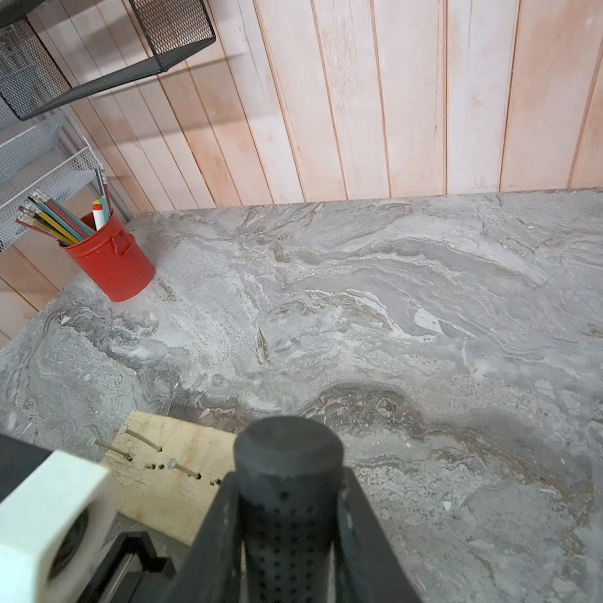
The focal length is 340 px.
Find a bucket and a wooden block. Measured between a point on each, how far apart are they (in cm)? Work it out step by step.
Bucket: at (110, 258), depth ≈ 53.0 cm
Wooden block: at (161, 497), depth ≈ 27.9 cm
Difference across the image ≈ 27.5 cm
Depth difference = 53.0 - 27.9 = 25.1 cm
Straight-line distance = √(difference across the image² + depth difference²) = √(27.5² + 25.1²) = 37.2 cm
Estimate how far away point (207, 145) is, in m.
0.612
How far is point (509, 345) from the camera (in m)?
0.312
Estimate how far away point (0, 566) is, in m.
0.091
